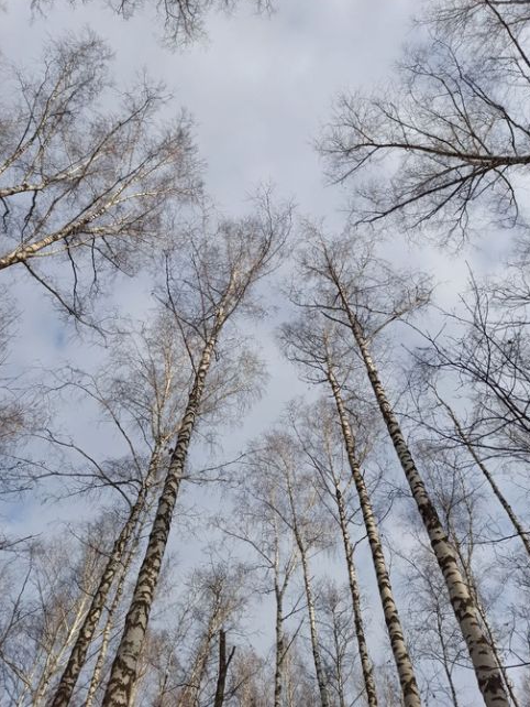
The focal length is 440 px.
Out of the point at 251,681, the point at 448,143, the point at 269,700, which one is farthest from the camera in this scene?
the point at 269,700

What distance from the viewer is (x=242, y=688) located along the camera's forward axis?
19.9 metres

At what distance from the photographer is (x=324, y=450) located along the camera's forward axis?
11815 mm

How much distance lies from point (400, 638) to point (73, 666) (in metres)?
4.50

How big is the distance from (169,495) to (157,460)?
343 centimetres

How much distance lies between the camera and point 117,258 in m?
8.68

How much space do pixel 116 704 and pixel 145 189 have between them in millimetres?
8945

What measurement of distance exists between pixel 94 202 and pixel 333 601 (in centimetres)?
1688

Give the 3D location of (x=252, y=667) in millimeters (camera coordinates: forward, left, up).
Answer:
(21432, 609, -15291)

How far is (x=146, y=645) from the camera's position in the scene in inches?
636

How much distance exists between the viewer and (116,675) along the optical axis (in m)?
3.88

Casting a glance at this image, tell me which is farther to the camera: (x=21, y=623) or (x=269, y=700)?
(x=269, y=700)

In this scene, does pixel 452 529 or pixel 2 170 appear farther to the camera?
pixel 452 529

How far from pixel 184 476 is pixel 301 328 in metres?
5.28

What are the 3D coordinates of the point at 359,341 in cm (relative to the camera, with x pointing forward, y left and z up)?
(853, -183, 22)

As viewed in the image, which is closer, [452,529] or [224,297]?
[224,297]

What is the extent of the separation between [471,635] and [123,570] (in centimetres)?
759

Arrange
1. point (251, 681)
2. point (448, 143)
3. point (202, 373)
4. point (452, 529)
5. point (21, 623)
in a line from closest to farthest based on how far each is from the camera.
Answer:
1. point (448, 143)
2. point (202, 373)
3. point (452, 529)
4. point (21, 623)
5. point (251, 681)

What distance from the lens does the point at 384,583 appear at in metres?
6.81

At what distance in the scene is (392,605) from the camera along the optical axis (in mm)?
6496

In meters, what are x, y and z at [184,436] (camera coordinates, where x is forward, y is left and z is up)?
(6.22, 1.14, -1.17)

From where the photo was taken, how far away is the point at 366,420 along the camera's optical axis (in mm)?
10536

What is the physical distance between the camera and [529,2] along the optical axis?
5.78 metres
